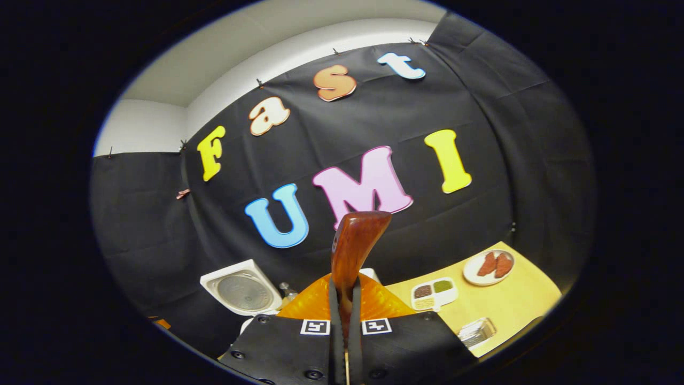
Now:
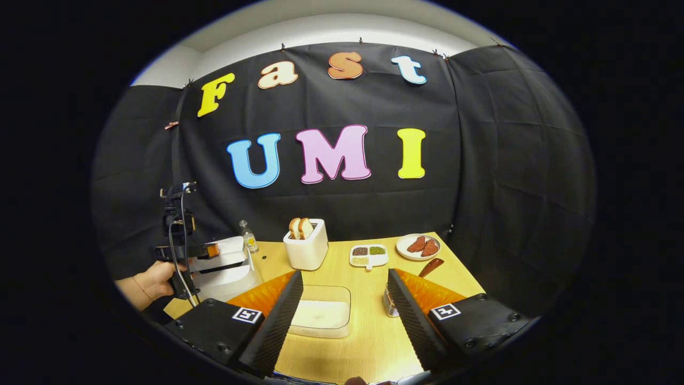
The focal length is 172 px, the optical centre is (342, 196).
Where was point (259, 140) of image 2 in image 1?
[275, 195]
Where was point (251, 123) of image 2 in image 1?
[260, 177]
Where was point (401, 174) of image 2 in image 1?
[446, 189]
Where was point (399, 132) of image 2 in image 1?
[427, 140]
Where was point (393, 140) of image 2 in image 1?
[424, 152]
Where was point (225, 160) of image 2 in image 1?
[247, 223]
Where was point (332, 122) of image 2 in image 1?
[347, 152]
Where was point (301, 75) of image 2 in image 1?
[292, 108]
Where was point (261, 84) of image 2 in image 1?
[254, 131]
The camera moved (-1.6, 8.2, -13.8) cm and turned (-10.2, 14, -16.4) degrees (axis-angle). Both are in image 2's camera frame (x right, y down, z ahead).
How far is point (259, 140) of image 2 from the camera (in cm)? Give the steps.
Match in image 1: (275, 195)
Lens distortion: too large to triangulate
Estimated depth: about 78.1 cm
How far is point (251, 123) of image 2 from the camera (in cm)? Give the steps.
Match in image 1: (260, 177)
Lens distortion: too large to triangulate
Estimated depth: about 74.4 cm
